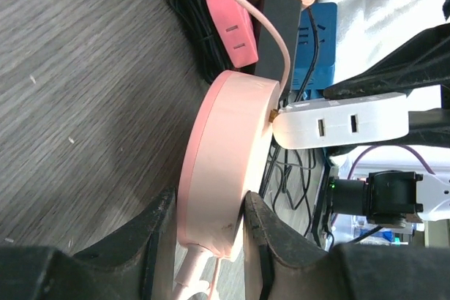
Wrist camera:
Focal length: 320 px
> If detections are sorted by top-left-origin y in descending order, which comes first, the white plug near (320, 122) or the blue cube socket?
the white plug
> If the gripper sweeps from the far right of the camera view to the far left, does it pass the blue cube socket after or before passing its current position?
before
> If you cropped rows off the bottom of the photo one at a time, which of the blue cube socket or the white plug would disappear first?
the white plug
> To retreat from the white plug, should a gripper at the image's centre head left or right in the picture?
left
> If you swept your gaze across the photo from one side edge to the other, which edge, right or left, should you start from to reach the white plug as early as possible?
right
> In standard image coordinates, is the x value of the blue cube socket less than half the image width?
no
